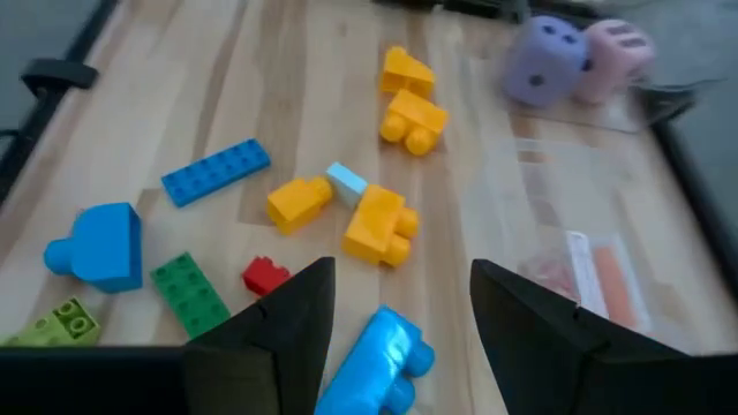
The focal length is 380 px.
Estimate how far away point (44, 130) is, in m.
0.347
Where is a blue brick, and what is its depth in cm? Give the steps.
Location: (213, 172)
Edges: (168, 193), (263, 148)
Size in pixels = √((263 − 168)² + (193 − 148)²) = 105 px
True size ≈ 9.5 cm
Distance = focal length × true size ÷ size in pixels = 380 × 9.5 ÷ 105 = 34.4 cm
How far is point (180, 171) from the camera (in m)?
0.343
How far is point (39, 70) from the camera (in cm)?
36.8
